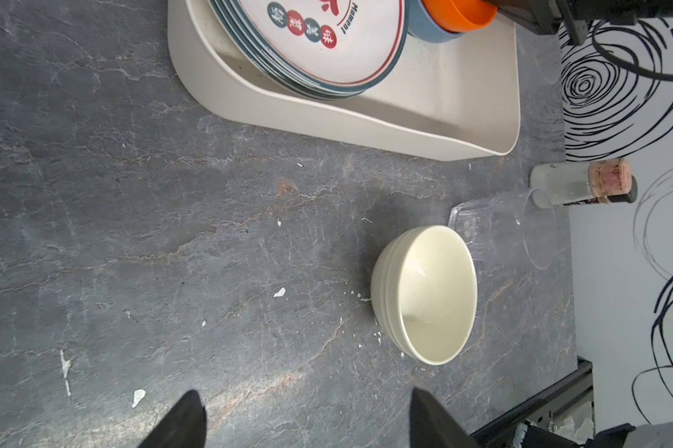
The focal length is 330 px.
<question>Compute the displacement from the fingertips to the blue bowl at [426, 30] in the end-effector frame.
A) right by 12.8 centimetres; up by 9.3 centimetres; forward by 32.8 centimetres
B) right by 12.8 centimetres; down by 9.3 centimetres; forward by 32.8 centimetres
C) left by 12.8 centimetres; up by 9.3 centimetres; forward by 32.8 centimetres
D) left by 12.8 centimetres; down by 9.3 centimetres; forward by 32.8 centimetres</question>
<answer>A)</answer>
